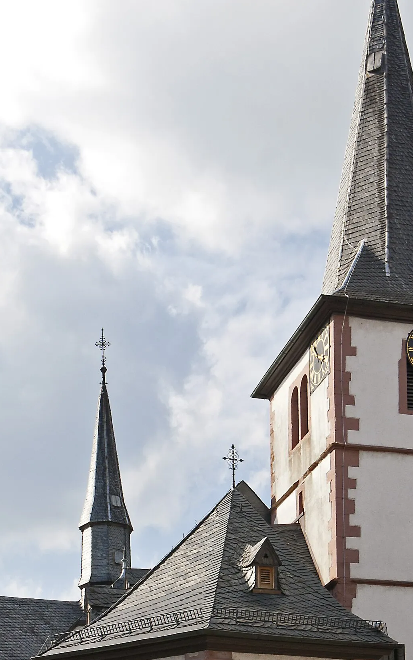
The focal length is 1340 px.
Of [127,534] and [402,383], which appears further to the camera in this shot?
[127,534]

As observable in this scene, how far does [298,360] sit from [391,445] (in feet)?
13.7

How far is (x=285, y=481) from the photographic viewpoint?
31324mm

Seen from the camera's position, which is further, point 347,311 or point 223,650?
point 347,311

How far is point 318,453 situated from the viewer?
2854 cm

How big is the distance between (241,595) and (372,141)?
13980 millimetres

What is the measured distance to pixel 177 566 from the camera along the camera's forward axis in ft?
81.7

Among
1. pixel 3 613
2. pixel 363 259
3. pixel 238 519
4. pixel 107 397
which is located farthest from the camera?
pixel 107 397

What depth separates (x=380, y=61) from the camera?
33920 millimetres

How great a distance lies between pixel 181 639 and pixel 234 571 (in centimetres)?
222

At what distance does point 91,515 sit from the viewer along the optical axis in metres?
54.1

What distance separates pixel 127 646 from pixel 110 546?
30994mm

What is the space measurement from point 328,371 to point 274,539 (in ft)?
12.3

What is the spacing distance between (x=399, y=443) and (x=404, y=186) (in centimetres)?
715

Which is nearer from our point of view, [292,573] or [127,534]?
[292,573]

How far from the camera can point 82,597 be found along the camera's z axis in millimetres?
52281

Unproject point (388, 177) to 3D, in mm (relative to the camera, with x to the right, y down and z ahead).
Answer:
(4287, -3568, 31825)

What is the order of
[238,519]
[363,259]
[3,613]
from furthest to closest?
[3,613] > [363,259] > [238,519]

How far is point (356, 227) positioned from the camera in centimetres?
3141

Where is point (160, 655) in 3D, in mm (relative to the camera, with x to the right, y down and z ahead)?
(-769, 5421, 21965)

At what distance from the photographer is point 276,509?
31.9 meters

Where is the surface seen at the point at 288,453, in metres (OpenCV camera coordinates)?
(1.94, 2.89, 31.30)
